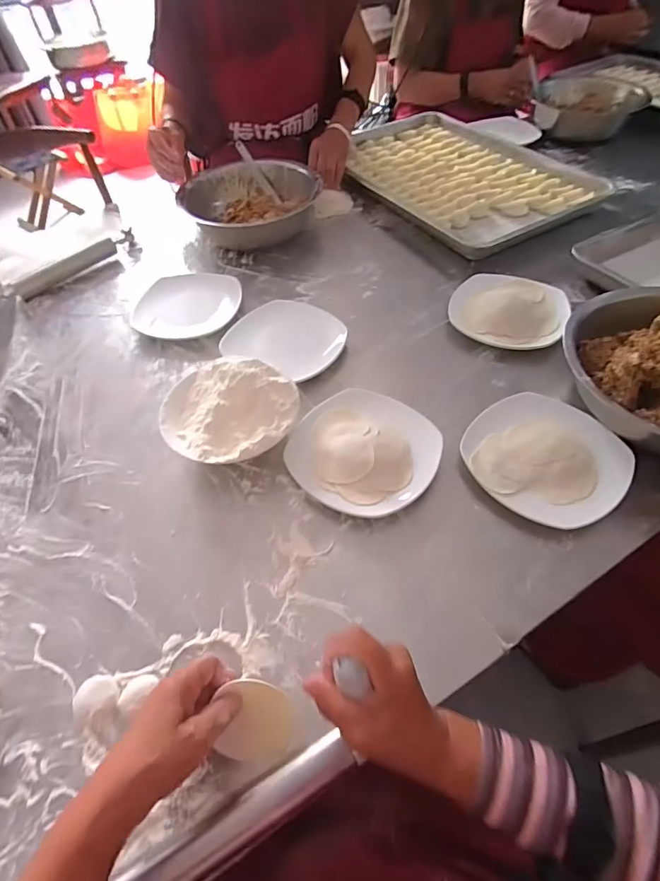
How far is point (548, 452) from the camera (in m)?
0.55
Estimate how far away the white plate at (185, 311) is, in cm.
78.3
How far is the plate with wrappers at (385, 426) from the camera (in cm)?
57.2
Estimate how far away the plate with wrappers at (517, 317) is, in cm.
73.1
